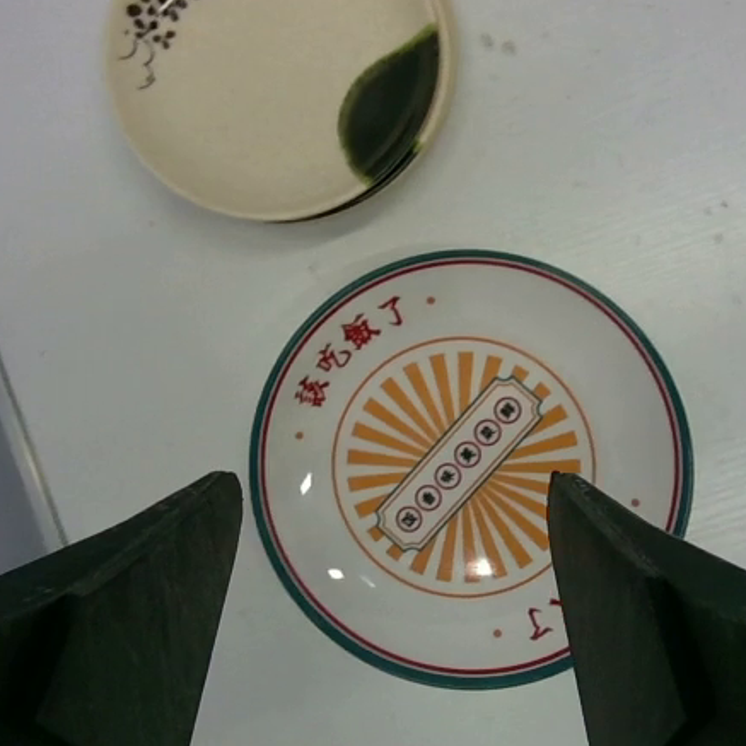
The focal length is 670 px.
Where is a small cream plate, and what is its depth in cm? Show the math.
Location: (277, 98)
Edge pixels: (116, 108), (448, 108)
Size in pixels = 448 − 116 = 332 px
Real size ≈ 15.0 cm
Distance from the camera = focal length × real size ÷ size in pixels = 670 × 15.0 ÷ 332 = 30.3 cm
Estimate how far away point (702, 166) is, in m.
0.311
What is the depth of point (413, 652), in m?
0.306
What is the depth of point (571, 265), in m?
0.321
